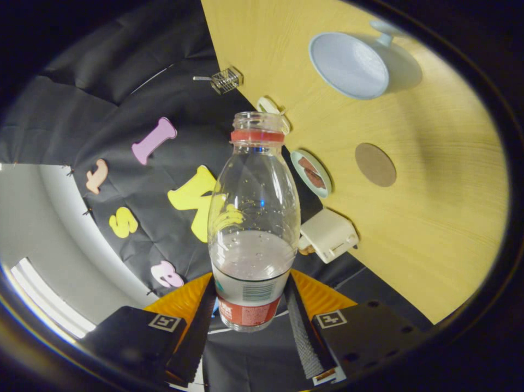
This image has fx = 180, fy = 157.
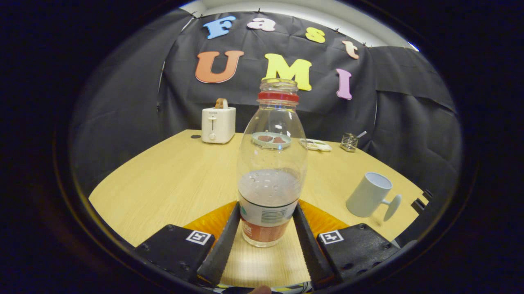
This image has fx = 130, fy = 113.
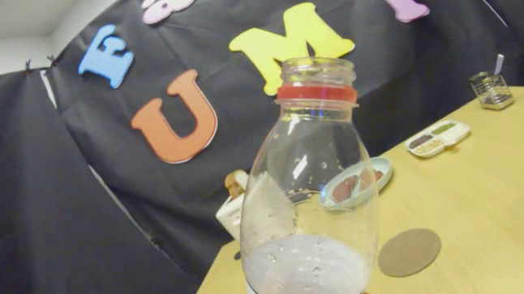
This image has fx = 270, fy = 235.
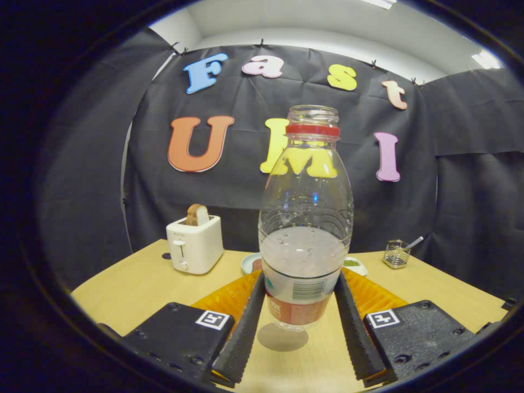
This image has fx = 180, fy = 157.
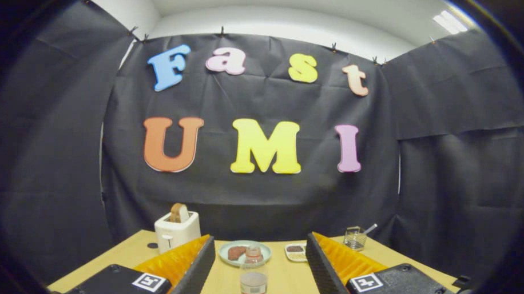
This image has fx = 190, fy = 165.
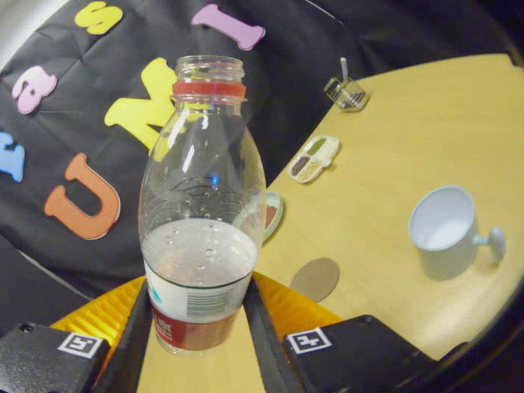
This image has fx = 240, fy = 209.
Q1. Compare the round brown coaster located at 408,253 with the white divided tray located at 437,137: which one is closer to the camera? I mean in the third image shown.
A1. round brown coaster

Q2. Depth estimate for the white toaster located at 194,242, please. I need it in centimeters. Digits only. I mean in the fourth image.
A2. 44.9

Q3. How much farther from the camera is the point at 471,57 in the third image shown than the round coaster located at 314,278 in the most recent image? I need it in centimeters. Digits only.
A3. 30.9

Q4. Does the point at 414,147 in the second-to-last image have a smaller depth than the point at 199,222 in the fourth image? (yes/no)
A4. No.

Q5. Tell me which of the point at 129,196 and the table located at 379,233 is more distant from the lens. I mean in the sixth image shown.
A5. point at 129,196

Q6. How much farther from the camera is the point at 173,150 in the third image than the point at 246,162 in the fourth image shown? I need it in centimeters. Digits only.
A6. 16.4

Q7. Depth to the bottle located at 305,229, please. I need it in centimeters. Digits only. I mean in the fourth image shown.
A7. 8.9

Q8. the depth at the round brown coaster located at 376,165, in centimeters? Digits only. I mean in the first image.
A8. 32.6

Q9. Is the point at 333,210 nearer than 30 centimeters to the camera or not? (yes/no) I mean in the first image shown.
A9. No.

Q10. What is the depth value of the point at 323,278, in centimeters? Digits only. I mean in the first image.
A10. 89.0

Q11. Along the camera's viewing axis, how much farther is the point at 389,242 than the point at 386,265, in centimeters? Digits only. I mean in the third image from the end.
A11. 7.8

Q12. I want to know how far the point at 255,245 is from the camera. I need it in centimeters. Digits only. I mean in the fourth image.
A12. 73.1

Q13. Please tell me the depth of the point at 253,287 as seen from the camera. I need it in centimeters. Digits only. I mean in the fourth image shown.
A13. 11.6

